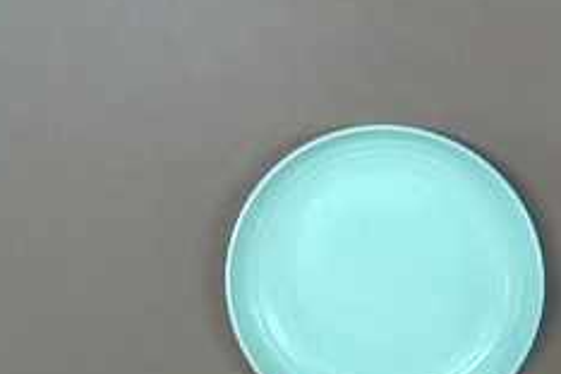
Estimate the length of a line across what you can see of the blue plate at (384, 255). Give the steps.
Actual size ≈ 19.9 cm
Edges: (226, 281), (543, 281)
Size in pixels = 543 − 226 = 317 px
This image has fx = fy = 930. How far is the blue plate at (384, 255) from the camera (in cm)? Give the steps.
Depth = focal length × actual size ÷ size in pixels = 930 × 19.9 ÷ 317 = 58.4 cm
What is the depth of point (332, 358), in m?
0.61
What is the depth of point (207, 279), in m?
0.61
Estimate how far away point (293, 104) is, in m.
0.60
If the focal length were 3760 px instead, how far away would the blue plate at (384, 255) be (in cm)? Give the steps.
Depth = focal length × actual size ÷ size in pixels = 3760 × 19.9 ÷ 317 = 236.0 cm
